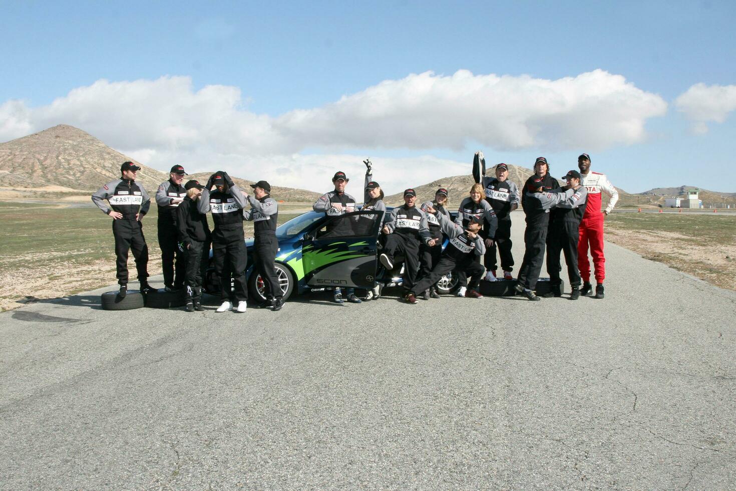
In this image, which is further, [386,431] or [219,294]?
[219,294]

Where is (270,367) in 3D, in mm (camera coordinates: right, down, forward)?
(-891, 1115, 5215)

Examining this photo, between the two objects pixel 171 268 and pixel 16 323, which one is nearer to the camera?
pixel 16 323

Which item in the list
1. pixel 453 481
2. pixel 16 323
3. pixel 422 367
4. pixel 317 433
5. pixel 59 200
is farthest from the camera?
pixel 59 200

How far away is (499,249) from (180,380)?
250 inches

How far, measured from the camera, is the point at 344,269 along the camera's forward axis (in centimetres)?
848

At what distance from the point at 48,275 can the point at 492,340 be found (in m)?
10.0

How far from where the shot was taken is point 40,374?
5.16 metres

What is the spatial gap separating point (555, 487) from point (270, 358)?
124 inches

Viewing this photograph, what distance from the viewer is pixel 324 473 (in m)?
3.21

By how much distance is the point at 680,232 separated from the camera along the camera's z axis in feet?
83.1

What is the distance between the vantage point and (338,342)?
20.1 ft

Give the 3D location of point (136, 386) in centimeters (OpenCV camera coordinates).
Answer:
(-194, 118, 478)

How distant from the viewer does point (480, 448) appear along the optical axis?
3.52m

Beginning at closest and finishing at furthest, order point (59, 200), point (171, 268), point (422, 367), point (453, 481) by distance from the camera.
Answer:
point (453, 481) → point (422, 367) → point (171, 268) → point (59, 200)

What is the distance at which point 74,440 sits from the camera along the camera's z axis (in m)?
3.71

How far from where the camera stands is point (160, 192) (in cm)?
866

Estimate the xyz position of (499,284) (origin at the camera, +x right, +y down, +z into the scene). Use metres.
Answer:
(2.07, 0.61, 8.95)

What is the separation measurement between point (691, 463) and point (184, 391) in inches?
142

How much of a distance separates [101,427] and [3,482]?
76cm

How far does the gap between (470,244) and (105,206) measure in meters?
5.48

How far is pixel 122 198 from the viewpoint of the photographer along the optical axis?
8555 millimetres

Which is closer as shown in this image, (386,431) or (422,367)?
(386,431)
